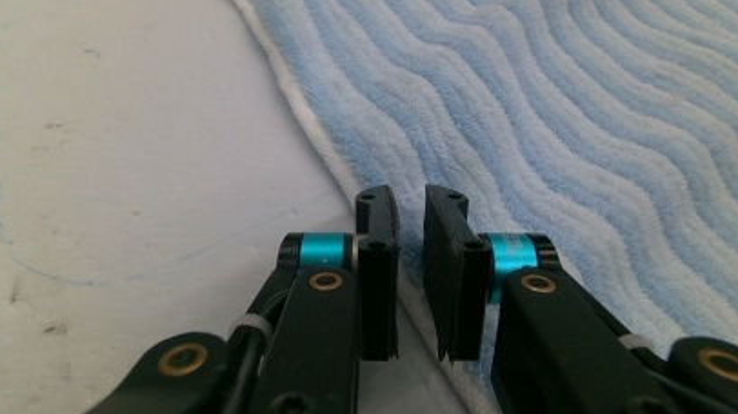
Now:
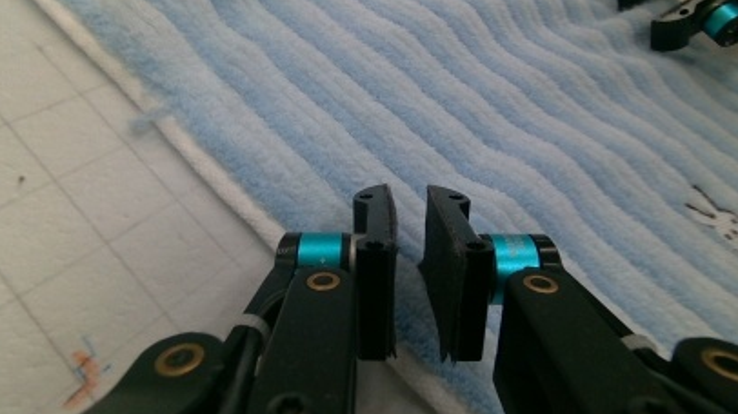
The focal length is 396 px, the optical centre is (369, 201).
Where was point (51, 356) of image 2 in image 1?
moved
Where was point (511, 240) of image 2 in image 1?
on the gripper
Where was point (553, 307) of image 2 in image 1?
on the gripper
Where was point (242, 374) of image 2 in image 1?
on the gripper
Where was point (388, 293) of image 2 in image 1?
on the gripper
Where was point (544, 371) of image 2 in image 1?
on the gripper
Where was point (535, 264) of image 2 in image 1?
on the gripper
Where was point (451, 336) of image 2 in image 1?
on the gripper
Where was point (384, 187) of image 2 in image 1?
on the gripper
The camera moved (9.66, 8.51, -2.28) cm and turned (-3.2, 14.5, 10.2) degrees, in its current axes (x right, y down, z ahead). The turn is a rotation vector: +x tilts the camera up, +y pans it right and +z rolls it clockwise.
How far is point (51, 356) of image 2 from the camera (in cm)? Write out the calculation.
Match in image 1: it moved, so can't triangulate
Depth: about 8.3 cm
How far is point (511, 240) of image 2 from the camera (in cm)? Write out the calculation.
Match in image 1: it moves with the camera, so can't triangulate
Depth: about 8.1 cm
